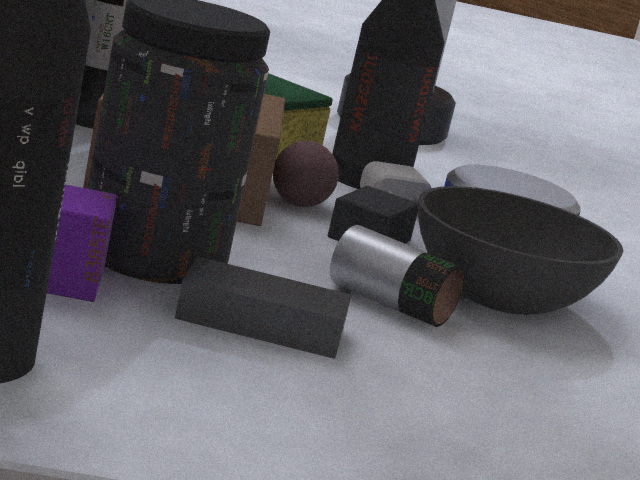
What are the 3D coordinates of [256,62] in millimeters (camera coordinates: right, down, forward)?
(-30, -84, 668)

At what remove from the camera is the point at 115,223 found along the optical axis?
67.0 centimetres

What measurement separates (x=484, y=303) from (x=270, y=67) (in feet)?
1.696

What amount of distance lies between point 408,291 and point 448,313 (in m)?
0.029

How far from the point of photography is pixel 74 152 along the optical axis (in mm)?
853

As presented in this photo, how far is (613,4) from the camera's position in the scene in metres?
3.414

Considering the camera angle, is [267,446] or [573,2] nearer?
[267,446]

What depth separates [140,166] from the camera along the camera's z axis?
0.658 meters

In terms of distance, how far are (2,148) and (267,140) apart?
0.286m

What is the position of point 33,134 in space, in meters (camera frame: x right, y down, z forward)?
(-0.104, -0.038, 0.512)

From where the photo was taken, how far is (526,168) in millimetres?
1069

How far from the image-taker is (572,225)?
801 millimetres

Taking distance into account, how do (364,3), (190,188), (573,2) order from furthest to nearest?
(573,2), (364,3), (190,188)

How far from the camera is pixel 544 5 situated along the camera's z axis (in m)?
3.572

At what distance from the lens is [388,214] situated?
0.788m

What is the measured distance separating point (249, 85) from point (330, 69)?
607 mm

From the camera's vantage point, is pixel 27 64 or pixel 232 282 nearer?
pixel 27 64
